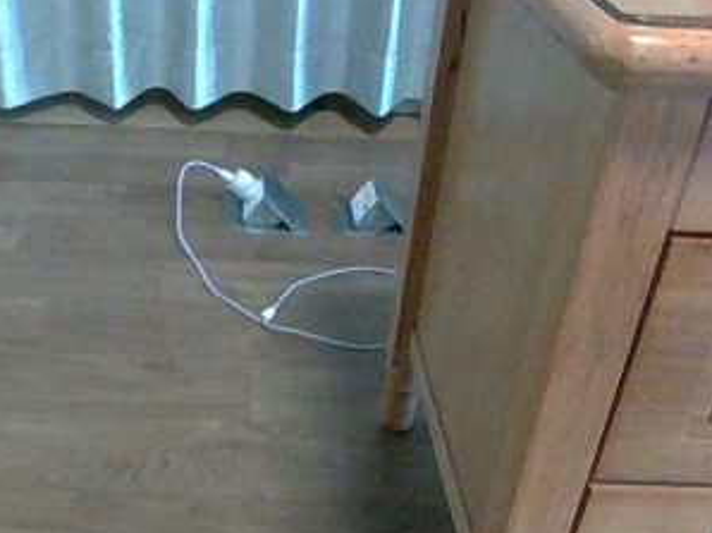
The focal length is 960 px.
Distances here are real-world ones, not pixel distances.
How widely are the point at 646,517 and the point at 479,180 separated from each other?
9.70 inches

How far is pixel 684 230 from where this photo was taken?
45.4 cm

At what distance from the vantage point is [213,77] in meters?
1.652

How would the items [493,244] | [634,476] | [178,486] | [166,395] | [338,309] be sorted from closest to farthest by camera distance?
[634,476], [493,244], [178,486], [166,395], [338,309]

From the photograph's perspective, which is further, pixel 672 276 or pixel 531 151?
pixel 531 151

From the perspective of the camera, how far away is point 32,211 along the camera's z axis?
1337mm

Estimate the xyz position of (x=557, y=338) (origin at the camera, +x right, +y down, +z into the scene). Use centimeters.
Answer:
(9.6, 3.6, 47.7)

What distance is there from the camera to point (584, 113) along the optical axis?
17.84 inches

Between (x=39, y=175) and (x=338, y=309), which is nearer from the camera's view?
(x=338, y=309)

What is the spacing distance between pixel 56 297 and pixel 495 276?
70.0cm

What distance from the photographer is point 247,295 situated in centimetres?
119.3

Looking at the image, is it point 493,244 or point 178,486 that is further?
point 178,486

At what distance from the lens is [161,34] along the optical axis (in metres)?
1.620

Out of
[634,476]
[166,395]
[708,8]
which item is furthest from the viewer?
[166,395]

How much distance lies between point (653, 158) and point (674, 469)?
0.188 meters

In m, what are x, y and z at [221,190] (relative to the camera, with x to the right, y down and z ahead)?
(-0.207, -0.116, 1.458)

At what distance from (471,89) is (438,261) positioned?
0.167m

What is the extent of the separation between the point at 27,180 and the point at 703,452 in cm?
115.4

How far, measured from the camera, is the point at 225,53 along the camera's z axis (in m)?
1.643

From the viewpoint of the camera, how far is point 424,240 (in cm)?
85.6

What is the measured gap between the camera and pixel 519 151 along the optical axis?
56.3cm

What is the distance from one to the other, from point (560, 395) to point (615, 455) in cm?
5.5

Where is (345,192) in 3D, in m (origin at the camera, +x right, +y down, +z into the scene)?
(-0.020, -0.111, 1.489)
